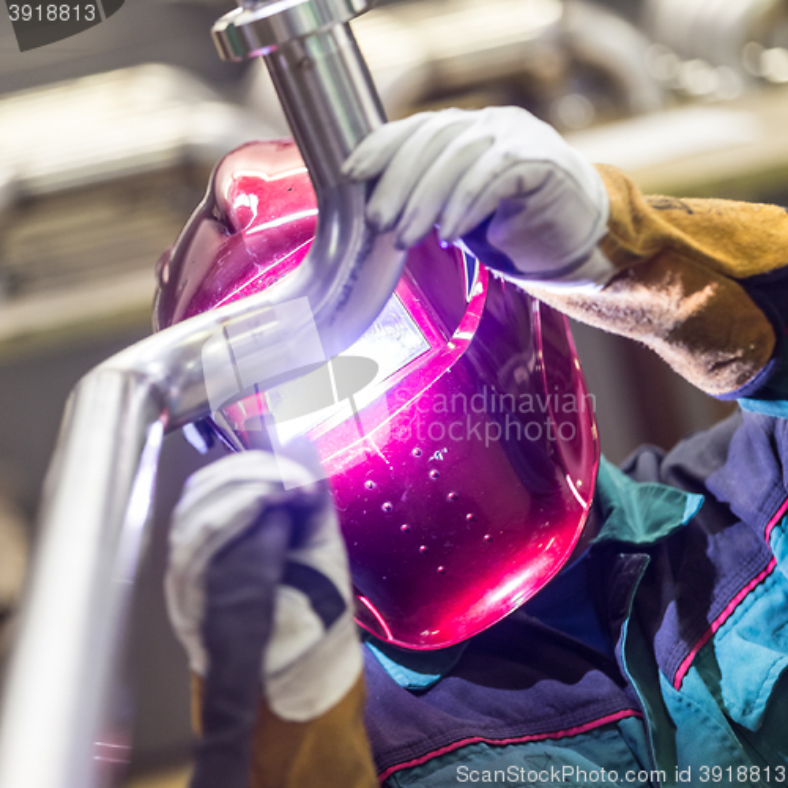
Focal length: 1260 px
Compared with the welding glove at (x=489, y=193), the surface at (x=549, y=546) is farther from the lens by 7.3 in.
The white leather glove at (x=263, y=564) and the surface at (x=782, y=501) differ in depth, and the closer of them is the white leather glove at (x=263, y=564).
Along the camera's viewing axis, the pink welding helmet at (x=424, y=415) is 33.1 in out.
The estimated distance from the pink welding helmet at (x=424, y=415) to the surface at (x=549, y=546) is 4.9 in.
From where the picture was taken, the surface at (x=467, y=311) is about 33.4 in away.
